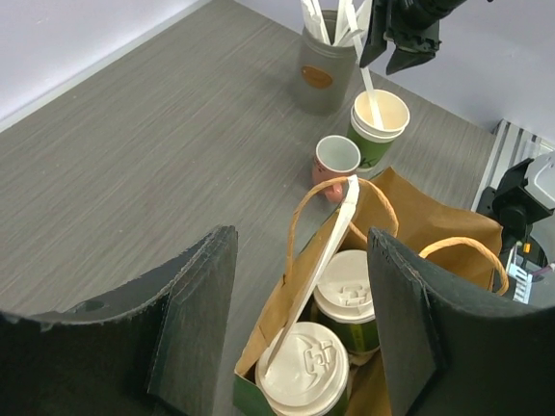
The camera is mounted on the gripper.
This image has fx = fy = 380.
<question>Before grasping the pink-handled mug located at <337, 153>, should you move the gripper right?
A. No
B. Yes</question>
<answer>B.</answer>
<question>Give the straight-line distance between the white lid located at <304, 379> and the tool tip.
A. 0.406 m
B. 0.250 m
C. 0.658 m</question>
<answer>B.</answer>
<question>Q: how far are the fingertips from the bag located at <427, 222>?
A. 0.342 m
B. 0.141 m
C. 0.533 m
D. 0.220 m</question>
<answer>D.</answer>
